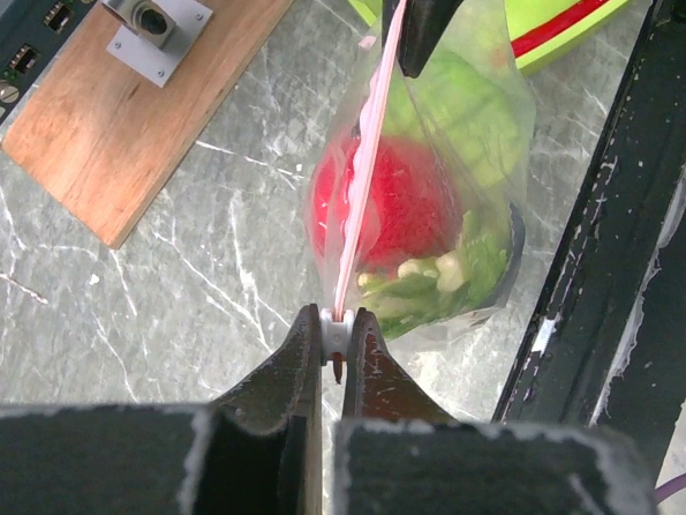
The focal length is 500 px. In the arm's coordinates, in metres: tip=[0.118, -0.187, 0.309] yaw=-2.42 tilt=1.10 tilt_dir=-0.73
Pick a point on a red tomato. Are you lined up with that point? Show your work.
Red tomato: at (391, 207)
Where the gripper would land if it went straight down: (440, 348)
Gap right in the image ≈ 0.009 m (as if seen from straight overhead; perspective puts the point's pixel left of the landing spot)
Gap up in the image ≈ 0.042 m
Image right, in the arm's axes = (cos(yaw), sin(yaw)) = (cos(-2.42), sin(-2.42)) = (-0.751, -0.661)
Image up, in the arm's axes = (-sin(yaw), cos(yaw)) = (0.661, -0.751)
Move = gap right × image right + gap up × image up = 0.009 × (-0.751, -0.661) + 0.042 × (0.661, -0.751) = (0.021, -0.037) m
New position = tip + move = (0.118, -0.187) + (0.021, -0.037) = (0.139, -0.224) m
Distance to move = √(0.021² + (-0.037)²) = 0.043 m
Lined up (within 0.02 m)? 0.043 ≥ 0.02, so no
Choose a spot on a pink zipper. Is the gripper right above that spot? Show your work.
Pink zipper: at (368, 154)
Where the gripper would land if it went straight down: (440, 348)
Gap right in the image ≈ 0.010 m (as if seen from straight overhead; perspective puts the point's pixel left of the landing spot)
Gap up in the image ≈ 0.047 m
Image right, in the arm's axes = (cos(yaw), sin(yaw)) = (cos(-2.42), sin(-2.42)) = (-0.751, -0.661)
Image up, in the arm's axes = (-sin(yaw), cos(yaw)) = (0.661, -0.751)
Move = gap right × image right + gap up × image up = 0.010 × (-0.751, -0.661) + 0.047 × (0.661, -0.751) = (0.024, -0.042) m
New position = tip + move = (0.118, -0.187) + (0.024, -0.042) = (0.142, -0.229) m
Distance to move = √(0.024² + (-0.042)²) = 0.048 m
Lined up (within 0.02 m)? 0.048 ≥ 0.02, so no
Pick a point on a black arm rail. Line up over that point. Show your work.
Black arm rail: at (616, 213)
Where the gripper would land if it went straight down: (440, 348)
Gap right in the image ≈ 0.149 m
Gap up in the image ≈ 0.110 m
Image right, in the arm's axes = (cos(yaw), sin(yaw)) = (cos(-2.42), sin(-2.42)) = (-0.751, -0.661)
Image up, in the arm's axes = (-sin(yaw), cos(yaw)) = (0.661, -0.751)
Move = gap right × image right + gap up × image up = 0.149 × (-0.751, -0.661) + 0.110 × (0.661, -0.751) = (-0.039, -0.181) m
New position = tip + move = (0.118, -0.187) + (-0.039, -0.181) = (0.079, -0.368) m
Distance to move = √((-0.039)² + (-0.181)²) = 0.185 m
Lined up to begin with (within 0.02 m)? 0.185 ≥ 0.02, so no
